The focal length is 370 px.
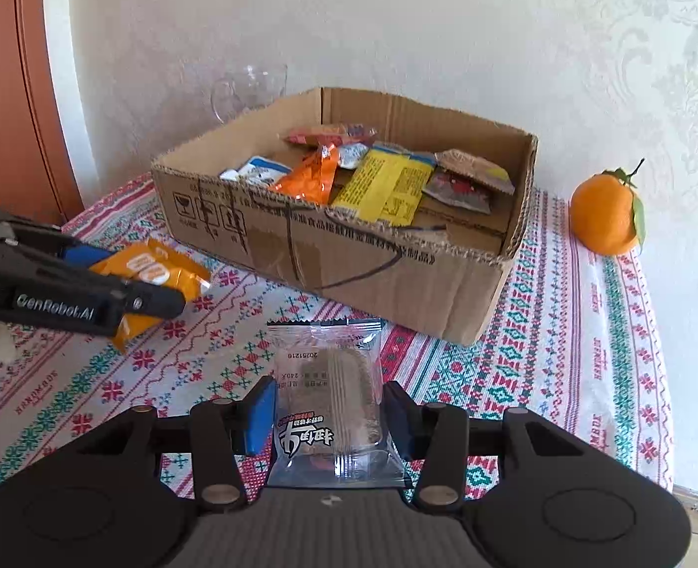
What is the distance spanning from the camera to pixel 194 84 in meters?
0.52

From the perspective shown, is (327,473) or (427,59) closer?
(327,473)

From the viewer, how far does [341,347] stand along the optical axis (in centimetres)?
14.6

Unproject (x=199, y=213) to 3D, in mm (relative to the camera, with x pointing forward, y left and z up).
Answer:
(237, 102, 50)

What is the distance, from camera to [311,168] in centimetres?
29.1

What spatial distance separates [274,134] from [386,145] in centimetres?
11.7

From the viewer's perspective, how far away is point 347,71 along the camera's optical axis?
1.368ft

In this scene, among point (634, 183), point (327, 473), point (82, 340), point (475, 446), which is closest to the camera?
point (475, 446)

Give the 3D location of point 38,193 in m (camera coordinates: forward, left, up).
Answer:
(0.630, 0.735, 0.230)

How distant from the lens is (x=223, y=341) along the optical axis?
0.688 ft

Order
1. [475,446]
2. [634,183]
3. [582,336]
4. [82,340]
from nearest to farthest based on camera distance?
[475,446] → [82,340] → [582,336] → [634,183]

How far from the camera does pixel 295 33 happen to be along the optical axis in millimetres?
407

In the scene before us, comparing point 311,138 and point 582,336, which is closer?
point 582,336

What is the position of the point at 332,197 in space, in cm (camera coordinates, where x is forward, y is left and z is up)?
(31.2, 1.4, 7.5)

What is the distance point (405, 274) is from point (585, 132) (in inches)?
12.90

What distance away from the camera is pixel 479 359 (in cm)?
20.9

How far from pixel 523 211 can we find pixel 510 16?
0.27m

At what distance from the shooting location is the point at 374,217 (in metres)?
0.27

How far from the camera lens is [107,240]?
0.926 ft

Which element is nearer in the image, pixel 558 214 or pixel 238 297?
pixel 238 297

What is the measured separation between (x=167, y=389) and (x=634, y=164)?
0.50 metres

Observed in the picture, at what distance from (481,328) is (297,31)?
1.442ft

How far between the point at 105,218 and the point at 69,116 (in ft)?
2.15
